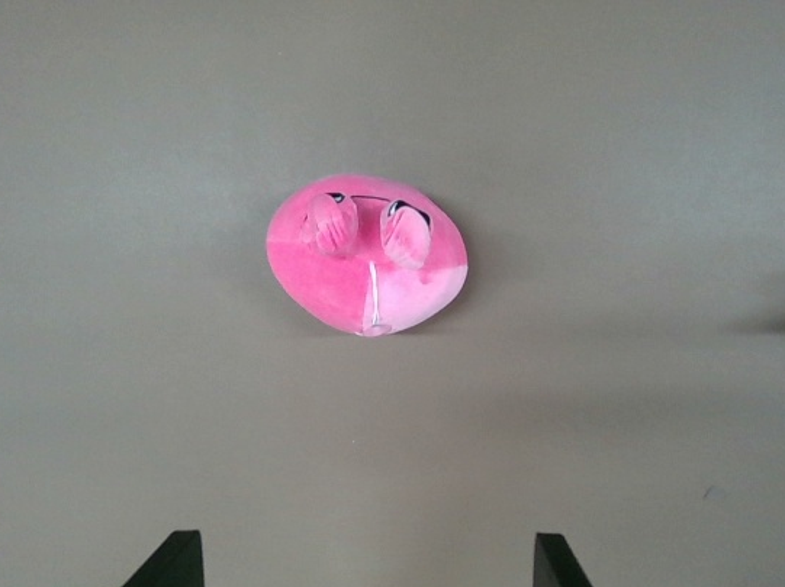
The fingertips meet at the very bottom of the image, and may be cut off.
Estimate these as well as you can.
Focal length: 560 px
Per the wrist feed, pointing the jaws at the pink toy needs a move up.
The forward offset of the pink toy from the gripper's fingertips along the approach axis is 31.1cm.
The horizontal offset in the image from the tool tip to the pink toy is 2.2cm to the left.
